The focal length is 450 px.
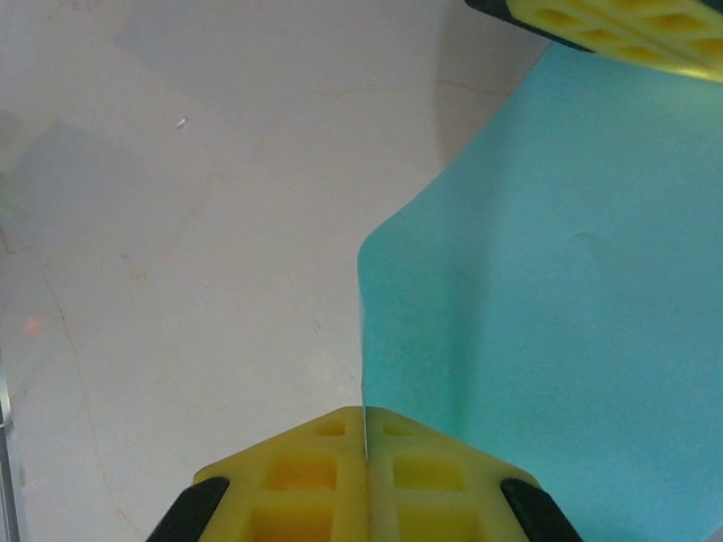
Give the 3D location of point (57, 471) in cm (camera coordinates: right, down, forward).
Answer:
(-13.3, 8.8, 19.4)

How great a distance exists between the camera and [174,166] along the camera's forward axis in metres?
0.202

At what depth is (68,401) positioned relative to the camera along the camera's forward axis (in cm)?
20.1

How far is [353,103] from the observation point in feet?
0.517

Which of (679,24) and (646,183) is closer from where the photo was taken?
(679,24)

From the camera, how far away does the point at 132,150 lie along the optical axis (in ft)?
0.731

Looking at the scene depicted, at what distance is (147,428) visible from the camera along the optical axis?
0.171 metres

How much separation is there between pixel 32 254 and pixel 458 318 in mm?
250

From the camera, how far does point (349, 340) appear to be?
0.136 m

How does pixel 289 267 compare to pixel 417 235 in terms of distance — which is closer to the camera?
pixel 417 235

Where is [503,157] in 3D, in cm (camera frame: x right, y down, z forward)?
(4.1, -3.2, 12.5)

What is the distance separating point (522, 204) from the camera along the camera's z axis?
119mm

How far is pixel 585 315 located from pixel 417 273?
1.79 inches

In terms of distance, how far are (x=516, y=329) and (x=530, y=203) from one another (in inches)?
1.33

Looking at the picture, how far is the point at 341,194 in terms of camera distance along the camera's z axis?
151 millimetres

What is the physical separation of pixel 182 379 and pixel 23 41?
33.5 centimetres

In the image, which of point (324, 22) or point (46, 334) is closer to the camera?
point (324, 22)

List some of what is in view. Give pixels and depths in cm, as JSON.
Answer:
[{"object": "sheet", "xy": [565, 283], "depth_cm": 10.9}]
